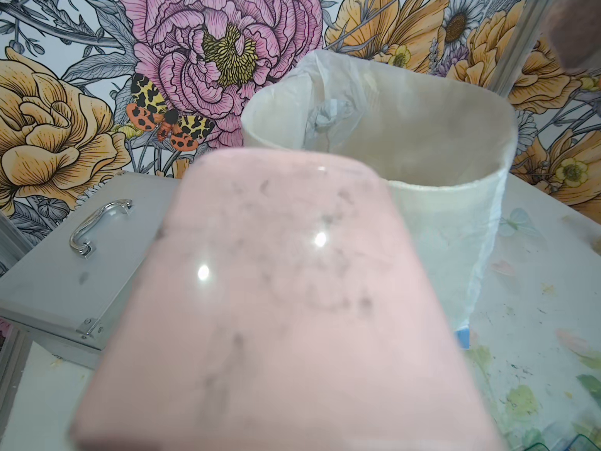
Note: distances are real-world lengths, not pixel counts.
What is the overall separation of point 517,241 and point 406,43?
0.45 meters

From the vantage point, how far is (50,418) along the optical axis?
0.32m

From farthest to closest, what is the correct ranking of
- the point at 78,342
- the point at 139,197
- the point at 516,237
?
1. the point at 516,237
2. the point at 139,197
3. the point at 78,342

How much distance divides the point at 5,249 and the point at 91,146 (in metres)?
0.25

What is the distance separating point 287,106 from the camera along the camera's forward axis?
0.33 meters

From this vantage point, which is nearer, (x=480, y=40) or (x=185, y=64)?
(x=185, y=64)

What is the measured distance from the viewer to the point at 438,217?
0.20 m

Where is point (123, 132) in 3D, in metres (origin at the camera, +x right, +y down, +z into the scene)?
(-0.327, -0.159, 0.441)

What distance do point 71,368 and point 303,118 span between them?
486 mm

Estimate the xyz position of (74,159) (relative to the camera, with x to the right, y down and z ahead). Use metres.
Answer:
(-0.414, -0.112, 0.431)

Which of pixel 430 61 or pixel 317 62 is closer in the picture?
pixel 317 62

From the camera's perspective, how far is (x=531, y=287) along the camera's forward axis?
20.17 inches

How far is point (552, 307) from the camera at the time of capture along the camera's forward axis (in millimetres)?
487

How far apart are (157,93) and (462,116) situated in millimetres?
466

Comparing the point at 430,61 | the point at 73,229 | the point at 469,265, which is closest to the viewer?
the point at 469,265

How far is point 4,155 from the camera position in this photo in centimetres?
37.8

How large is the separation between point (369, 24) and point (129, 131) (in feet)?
1.64

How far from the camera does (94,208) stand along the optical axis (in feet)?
1.19

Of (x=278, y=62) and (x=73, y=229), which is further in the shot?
(x=278, y=62)

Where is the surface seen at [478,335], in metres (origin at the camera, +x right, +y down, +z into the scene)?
(0.273, 0.160, 0.443)

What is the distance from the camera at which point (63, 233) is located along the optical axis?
12.82 inches

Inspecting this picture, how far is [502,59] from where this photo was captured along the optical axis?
72.7 cm

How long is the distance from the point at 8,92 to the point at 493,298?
831 millimetres
